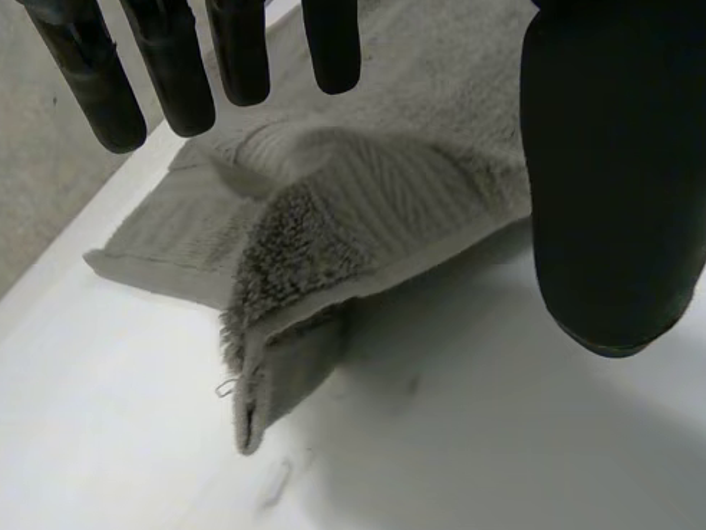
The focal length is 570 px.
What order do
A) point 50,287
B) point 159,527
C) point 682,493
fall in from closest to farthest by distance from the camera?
point 682,493, point 159,527, point 50,287

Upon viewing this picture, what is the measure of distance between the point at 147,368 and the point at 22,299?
0.340 m

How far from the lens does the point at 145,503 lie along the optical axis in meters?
0.236

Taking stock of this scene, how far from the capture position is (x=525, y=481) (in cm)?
15.0

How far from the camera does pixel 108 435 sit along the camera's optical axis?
28.4cm

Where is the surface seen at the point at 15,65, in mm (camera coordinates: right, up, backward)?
(-364, 215, -583)

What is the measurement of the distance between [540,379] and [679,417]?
3.7 centimetres

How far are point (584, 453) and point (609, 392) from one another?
0.058 ft

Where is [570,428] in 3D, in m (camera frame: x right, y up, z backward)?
(0.058, -0.044, -0.153)

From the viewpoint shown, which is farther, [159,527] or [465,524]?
[159,527]

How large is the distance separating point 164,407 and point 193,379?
0.019m

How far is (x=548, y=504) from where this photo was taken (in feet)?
0.472

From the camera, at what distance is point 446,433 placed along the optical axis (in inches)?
6.78

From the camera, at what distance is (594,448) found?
146mm

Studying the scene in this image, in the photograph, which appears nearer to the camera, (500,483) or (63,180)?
(500,483)

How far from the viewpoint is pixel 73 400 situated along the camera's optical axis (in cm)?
33.4

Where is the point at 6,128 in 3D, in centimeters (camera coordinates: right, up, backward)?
(-37.7, 14.8, -59.3)

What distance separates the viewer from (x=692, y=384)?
14.3cm

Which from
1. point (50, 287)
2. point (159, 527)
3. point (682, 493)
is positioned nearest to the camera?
point (682, 493)

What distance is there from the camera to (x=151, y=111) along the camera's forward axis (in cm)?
66.9

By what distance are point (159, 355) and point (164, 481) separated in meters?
0.081

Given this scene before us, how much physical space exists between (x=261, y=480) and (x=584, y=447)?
0.380 ft
